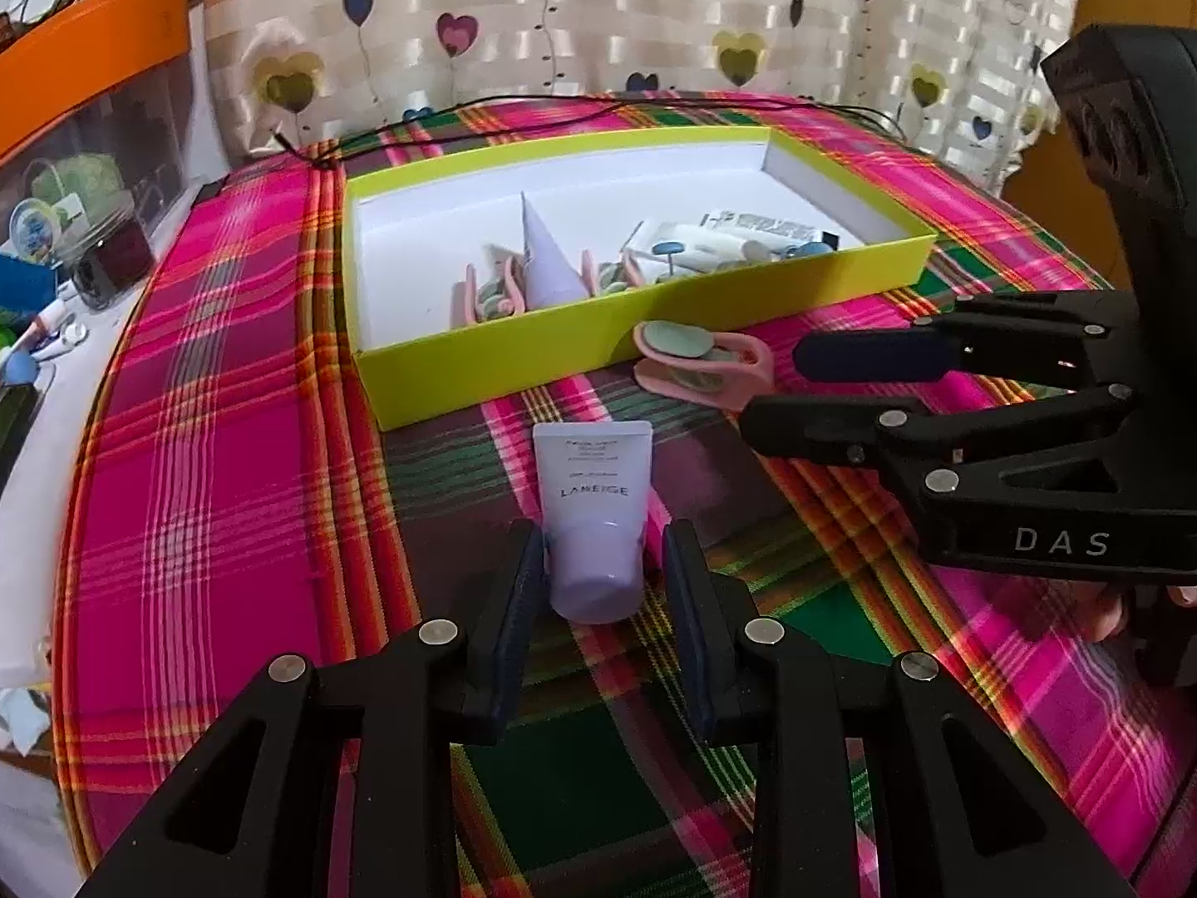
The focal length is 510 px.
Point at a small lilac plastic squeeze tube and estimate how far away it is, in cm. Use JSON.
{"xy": [593, 525], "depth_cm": 11.8}
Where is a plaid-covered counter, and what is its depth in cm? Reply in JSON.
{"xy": [221, 495], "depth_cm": 14.1}
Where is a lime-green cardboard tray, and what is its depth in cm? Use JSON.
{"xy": [637, 329], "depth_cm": 17.2}
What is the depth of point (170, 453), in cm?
14.8
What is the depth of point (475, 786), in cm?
9.4
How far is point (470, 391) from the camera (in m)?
0.17
